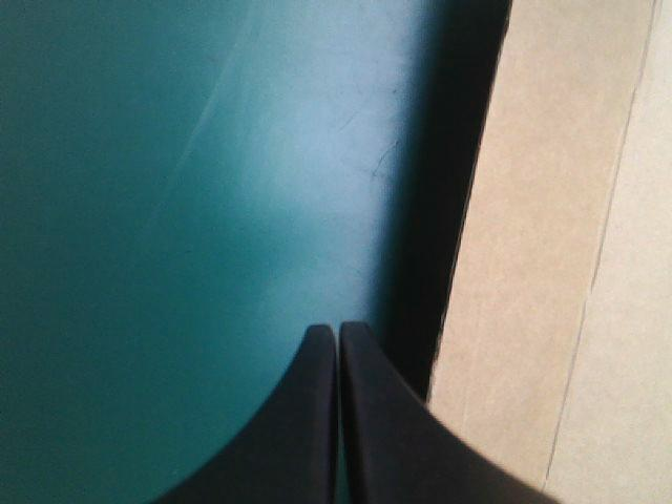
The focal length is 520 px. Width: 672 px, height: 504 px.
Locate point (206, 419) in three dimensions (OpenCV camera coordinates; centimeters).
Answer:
(-5.2, 8.0, 21.7)

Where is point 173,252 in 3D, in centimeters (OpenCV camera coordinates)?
(-6.3, 1.0, 20.6)

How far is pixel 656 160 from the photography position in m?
0.244

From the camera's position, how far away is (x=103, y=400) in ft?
0.682

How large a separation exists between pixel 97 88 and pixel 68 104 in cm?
1.2

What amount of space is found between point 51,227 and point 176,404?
85mm

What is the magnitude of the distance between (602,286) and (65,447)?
0.242 m

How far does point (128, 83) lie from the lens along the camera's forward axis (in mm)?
199

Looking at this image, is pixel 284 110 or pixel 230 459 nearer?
pixel 230 459

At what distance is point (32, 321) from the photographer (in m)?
0.199

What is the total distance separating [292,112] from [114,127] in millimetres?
68

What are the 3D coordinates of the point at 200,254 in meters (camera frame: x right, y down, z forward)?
(-0.053, 0.011, 0.209)

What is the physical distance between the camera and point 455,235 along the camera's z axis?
0.750 ft

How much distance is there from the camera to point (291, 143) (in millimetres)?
212

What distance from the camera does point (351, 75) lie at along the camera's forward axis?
21.4cm

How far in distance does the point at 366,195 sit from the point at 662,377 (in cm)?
17.7

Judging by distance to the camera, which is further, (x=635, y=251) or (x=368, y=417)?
(x=635, y=251)

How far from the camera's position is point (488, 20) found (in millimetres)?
221

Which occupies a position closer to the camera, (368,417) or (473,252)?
(368,417)

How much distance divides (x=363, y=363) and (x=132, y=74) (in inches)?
6.16

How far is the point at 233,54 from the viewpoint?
0.207 m
